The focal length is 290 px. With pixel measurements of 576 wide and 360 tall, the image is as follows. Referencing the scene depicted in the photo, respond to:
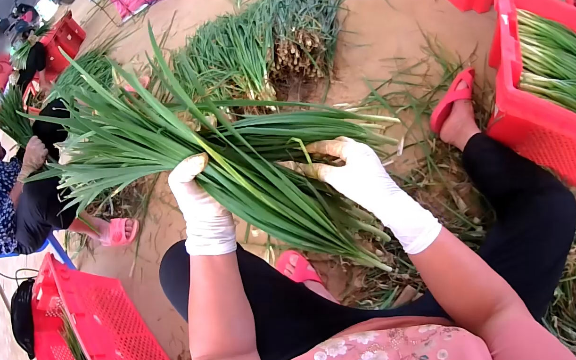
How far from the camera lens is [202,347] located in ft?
1.039

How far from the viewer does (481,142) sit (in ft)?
1.883

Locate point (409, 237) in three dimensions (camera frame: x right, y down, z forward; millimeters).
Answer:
(138, 66, 308)

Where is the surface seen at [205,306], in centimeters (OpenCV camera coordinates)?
(-10.7, 15.7, 33.1)

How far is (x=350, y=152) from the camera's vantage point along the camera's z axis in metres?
0.356

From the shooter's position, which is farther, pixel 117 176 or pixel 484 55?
pixel 484 55

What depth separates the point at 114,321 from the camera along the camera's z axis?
2.239ft

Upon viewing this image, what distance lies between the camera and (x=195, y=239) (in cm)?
34.3

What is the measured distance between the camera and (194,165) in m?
0.309

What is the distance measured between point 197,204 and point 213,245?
54 mm

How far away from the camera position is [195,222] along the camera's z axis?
13.36 inches

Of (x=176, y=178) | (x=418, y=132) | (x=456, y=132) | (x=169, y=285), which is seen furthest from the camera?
(x=418, y=132)

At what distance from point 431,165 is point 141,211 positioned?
37.11 inches

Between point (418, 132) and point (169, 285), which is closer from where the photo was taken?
point (169, 285)

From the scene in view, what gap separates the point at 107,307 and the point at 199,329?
0.624 metres

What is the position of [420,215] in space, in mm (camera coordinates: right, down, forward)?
(156, 42, 317)

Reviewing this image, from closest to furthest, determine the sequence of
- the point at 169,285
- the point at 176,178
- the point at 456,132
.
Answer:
the point at 176,178 → the point at 169,285 → the point at 456,132

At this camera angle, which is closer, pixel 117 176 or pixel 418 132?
pixel 117 176

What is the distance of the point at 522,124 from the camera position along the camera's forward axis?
0.471m

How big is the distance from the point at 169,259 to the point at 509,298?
47.7 cm

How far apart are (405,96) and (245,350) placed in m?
0.761

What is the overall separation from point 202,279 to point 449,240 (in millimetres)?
305

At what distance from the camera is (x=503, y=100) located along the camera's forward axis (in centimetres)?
42.6
